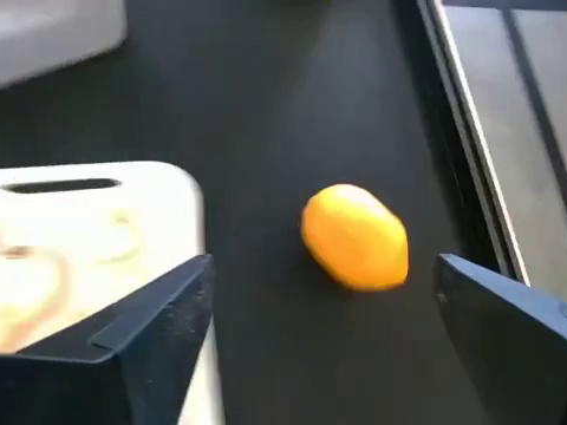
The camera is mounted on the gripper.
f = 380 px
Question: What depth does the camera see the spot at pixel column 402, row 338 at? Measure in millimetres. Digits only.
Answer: 292

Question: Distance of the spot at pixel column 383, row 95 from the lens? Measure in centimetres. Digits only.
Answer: 34.6

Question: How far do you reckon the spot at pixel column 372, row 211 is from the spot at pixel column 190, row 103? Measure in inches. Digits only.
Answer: 6.8

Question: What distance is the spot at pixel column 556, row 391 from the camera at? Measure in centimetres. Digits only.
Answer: 6.3

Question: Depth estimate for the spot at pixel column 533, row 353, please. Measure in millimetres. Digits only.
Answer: 68

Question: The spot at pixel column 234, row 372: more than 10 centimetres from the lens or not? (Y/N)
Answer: Y

